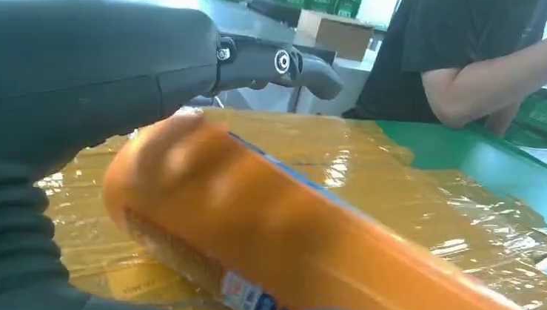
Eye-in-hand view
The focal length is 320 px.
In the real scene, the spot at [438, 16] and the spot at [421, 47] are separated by 5 cm, point to point.
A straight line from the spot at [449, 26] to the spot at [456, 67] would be 7 cm long.
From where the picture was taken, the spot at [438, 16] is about 55 cm away.
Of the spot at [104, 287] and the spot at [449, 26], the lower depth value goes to the spot at [104, 287].
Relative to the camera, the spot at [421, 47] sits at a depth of 56 cm.
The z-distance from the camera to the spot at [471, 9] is 53 cm.
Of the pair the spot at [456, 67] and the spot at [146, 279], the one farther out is the spot at [456, 67].
